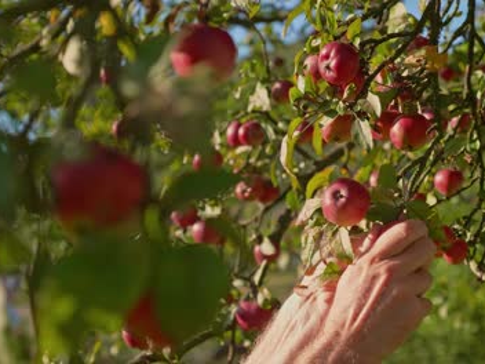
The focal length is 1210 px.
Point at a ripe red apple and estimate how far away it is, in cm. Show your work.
Pixel: (98, 188)
Edge pixels: (55, 195), (146, 181)
Span in the image = sqrt((146 - 55)^2 + (195 - 181)^2) = 92 px
Real span: about 6.5 cm
Distance from the camera = focal length * real span / span in the image = 1210 * 6.5 / 92 = 85.5 cm
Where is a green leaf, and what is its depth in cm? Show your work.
Pixel: (189, 290)
Edge pixels: (175, 341), (200, 246)
Span in the image = sqrt((200 - 175)^2 + (341 - 246)^2) = 98 px
Real span: about 7.2 cm
Distance from the camera = focal length * real span / span in the image = 1210 * 7.2 / 98 = 88.9 cm
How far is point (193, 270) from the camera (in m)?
0.903
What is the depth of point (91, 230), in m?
0.849
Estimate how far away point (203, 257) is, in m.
0.919
